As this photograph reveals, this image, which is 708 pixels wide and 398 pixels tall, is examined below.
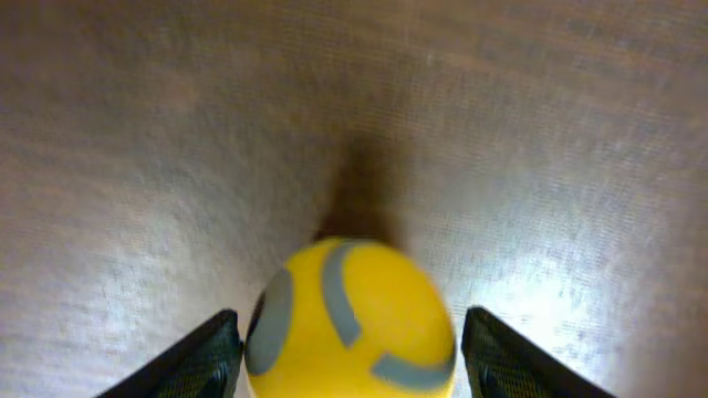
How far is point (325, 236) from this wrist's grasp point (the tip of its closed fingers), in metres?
0.038

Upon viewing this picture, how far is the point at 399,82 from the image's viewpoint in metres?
0.106

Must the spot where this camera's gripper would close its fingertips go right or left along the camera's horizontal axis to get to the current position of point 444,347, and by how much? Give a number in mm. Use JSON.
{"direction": "right", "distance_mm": 23}

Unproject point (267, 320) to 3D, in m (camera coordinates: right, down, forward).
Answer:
(-0.022, 0.030, 0.090)

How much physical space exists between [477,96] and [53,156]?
13.7 cm

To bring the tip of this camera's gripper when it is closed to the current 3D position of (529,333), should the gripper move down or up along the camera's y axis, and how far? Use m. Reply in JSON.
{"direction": "down", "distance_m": 0.019}

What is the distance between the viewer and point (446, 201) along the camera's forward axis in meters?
0.119

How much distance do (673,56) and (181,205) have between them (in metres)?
0.157

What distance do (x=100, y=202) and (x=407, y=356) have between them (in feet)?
0.371

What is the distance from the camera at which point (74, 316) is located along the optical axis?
0.142 metres

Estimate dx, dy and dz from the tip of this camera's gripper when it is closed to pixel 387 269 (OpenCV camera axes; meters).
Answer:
(0.009, -0.016, -0.001)

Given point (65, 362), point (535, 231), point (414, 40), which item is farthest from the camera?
point (65, 362)

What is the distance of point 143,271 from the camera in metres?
0.133

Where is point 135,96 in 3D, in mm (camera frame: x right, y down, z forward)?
(-67, -31, 109)

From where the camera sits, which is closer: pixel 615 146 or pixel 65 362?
pixel 615 146

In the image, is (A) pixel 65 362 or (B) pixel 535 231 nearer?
(B) pixel 535 231

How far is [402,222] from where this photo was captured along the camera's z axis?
0.123m

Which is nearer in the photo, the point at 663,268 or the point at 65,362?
the point at 663,268

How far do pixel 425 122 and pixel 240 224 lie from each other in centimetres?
7.1

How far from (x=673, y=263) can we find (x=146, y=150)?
185 millimetres

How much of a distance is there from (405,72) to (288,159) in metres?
0.045

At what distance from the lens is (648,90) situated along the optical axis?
10.5 centimetres

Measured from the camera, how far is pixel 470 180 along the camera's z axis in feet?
0.383

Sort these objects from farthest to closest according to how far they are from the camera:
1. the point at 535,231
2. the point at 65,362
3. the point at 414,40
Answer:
the point at 65,362 → the point at 535,231 → the point at 414,40

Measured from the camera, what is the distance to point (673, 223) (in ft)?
0.396

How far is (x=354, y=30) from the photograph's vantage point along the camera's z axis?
100 mm

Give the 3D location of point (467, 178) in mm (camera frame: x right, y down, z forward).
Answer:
(36, -7, 116)
